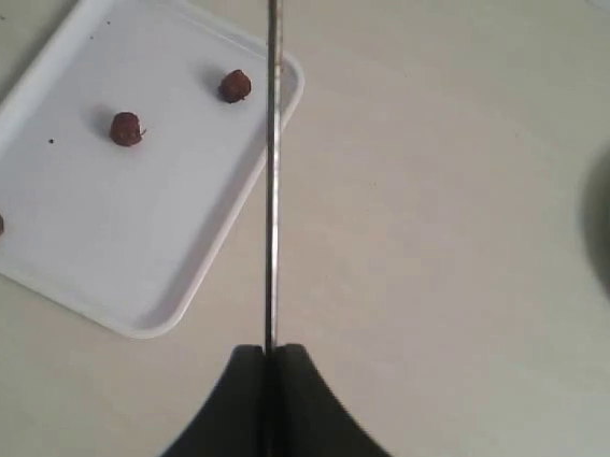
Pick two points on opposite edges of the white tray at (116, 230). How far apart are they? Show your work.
Real size ≈ 19.5 cm
Opposite edges: (10, 93), (237, 214)
Size in the image = sqrt((237 - 10)^2 + (214 - 93)^2) = 257 px
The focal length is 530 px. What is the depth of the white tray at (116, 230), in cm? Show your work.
Distance = focal length * real size / size in the image = 530 * 19.5 / 257 = 40.2 cm
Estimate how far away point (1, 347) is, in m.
0.364
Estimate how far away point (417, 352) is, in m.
0.395
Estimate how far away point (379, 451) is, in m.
0.077
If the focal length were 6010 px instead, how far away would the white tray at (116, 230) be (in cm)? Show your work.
Distance = focal length * real size / size in the image = 6010 * 19.5 / 257 = 456.0 cm
